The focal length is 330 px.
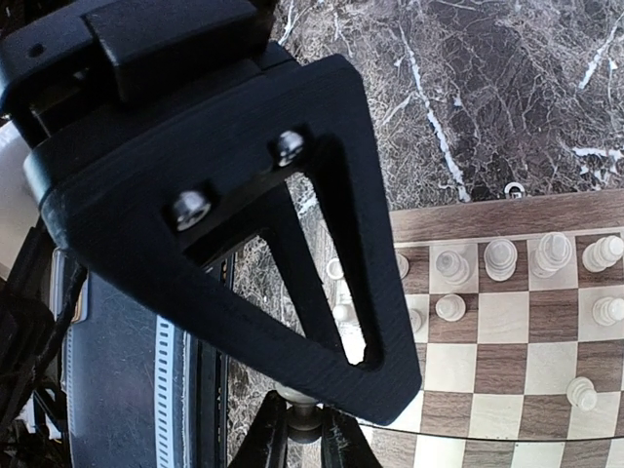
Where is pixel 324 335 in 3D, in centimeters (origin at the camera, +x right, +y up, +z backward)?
(0.7, -3.4, -10.8)

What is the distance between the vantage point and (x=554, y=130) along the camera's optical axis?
7.15 inches

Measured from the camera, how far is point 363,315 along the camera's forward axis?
0.075 metres

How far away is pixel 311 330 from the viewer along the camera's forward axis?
4.26 inches

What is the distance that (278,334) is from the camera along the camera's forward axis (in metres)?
0.061

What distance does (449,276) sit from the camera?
7.33 inches

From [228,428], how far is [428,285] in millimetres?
235

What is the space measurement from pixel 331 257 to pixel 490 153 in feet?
0.451

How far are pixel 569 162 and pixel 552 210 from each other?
0.052 meters

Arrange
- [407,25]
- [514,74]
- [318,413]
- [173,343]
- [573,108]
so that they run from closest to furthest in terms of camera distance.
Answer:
1. [318,413]
2. [573,108]
3. [514,74]
4. [407,25]
5. [173,343]

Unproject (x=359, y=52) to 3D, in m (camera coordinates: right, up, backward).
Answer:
(0.055, 0.178, -0.290)

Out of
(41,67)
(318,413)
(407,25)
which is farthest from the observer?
(407,25)

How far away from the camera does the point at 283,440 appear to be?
0.218ft

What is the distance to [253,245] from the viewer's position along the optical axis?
12.22 inches

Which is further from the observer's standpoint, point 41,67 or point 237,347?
point 237,347

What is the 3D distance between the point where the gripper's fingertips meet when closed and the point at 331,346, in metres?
0.023

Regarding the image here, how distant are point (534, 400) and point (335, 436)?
0.149m

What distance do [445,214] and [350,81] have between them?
0.502 feet

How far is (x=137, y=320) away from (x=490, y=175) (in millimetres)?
426

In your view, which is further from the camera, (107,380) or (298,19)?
(107,380)

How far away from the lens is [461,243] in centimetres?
18.6

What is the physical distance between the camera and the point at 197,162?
0.053 metres

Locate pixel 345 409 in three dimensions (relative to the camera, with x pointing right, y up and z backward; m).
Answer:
(0.009, -0.038, -0.066)

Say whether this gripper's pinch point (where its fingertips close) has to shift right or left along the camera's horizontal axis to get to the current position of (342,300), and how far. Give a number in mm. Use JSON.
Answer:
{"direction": "right", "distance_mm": 27}

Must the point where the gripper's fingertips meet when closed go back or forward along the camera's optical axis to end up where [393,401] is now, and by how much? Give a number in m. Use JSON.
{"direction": "back", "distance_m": 0.023}

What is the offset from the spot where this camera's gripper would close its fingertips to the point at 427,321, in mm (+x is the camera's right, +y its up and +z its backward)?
(75, 0, -95)

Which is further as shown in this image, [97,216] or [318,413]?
[318,413]
